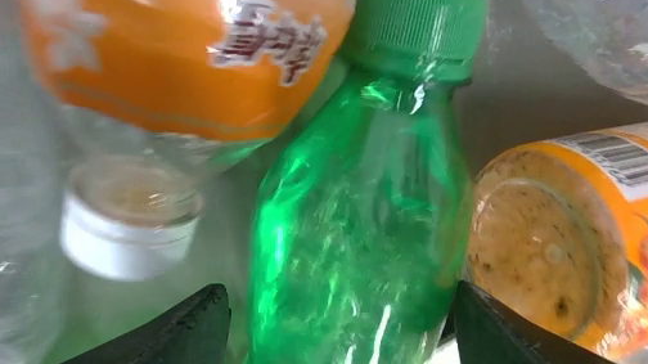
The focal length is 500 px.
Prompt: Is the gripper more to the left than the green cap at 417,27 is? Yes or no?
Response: yes

